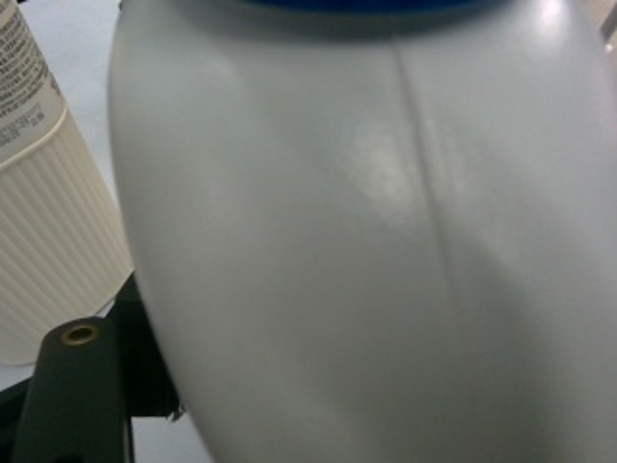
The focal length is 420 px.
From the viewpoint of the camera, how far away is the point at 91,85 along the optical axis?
0.36 metres

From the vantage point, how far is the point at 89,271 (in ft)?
0.70

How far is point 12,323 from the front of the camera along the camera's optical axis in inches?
7.35

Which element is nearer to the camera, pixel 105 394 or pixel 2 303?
pixel 105 394

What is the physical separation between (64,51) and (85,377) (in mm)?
443

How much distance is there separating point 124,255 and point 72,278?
0.04 metres

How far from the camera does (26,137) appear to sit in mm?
148

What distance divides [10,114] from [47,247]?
0.07 m

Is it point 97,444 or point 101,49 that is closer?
point 97,444

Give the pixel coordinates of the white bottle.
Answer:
[376,240]

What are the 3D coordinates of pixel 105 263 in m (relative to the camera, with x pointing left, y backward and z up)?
(0.111, -0.220, -0.017)

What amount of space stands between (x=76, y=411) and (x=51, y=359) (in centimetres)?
1.3

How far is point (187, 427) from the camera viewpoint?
0.663 ft

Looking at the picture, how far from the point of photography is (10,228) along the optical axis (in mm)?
162

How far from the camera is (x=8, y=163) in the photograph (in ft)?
0.48

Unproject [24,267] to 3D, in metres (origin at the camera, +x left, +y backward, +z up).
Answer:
(0.127, -0.177, -0.016)

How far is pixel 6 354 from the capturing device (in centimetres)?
20.2
